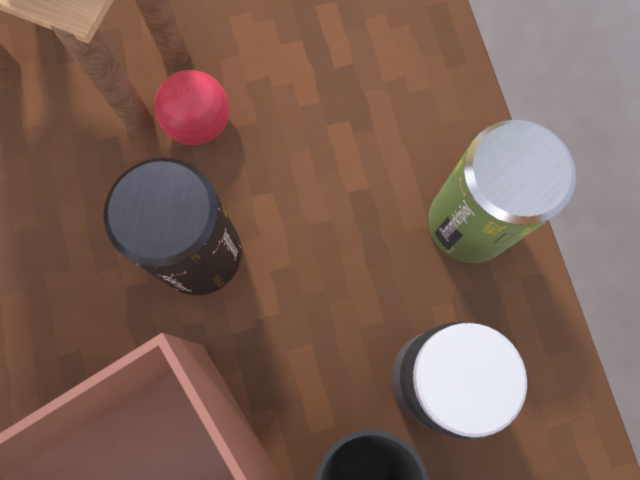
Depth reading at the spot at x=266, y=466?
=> 0.38 m.
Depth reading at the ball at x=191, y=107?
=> 0.42 m.
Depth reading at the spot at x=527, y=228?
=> 0.35 m.
